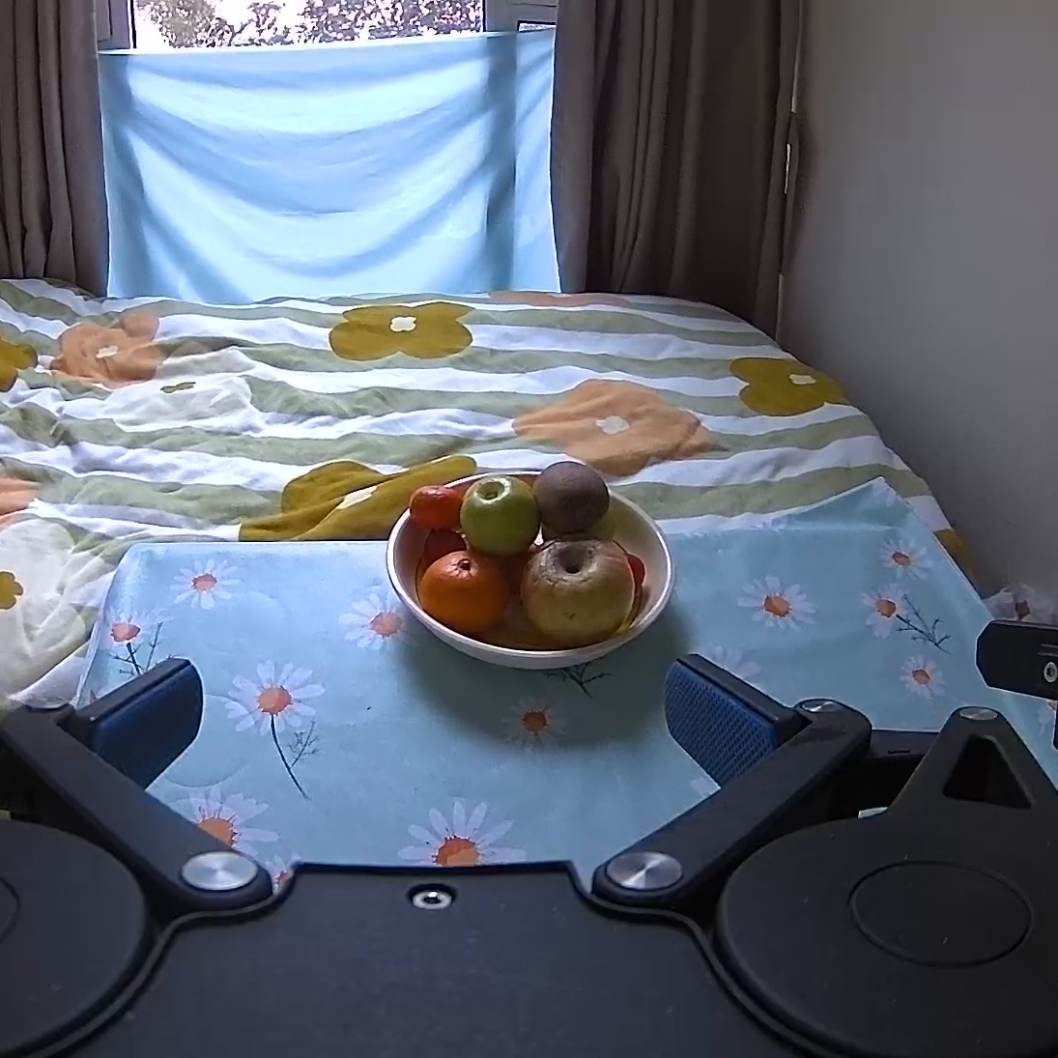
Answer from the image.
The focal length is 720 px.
Prompt: The white bowl seen at [652, 595] is where the light blue daisy cloth seen at [328, 701] has to end up. Which way does it move, left or right?
Response: Right.

Prompt: In the picture, would the light blue daisy cloth seen at [328, 701] be moved right or left to get to the brown kiwi?
Response: Right.

Prompt: Direction check: does moving the green apple seen at [500, 516] to the light blue daisy cloth seen at [328, 701] mean going left or right in the image?
Response: Left.

Prompt: Which horizontal direction does the yellow-brown apple seen at [577, 590] take toward the light blue daisy cloth seen at [328, 701] in this image, right or left?
Response: Left.

Prompt: Would you say the brown kiwi is narrower than 10 cm? (yes/no)
Response: Yes.

